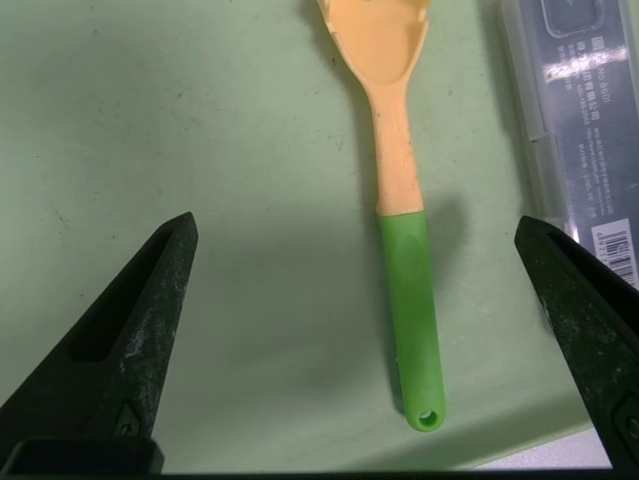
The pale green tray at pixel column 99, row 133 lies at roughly 14.5cm from the camera.
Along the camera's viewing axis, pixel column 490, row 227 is 15.1cm out.
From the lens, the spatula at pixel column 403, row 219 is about 13.7cm away.
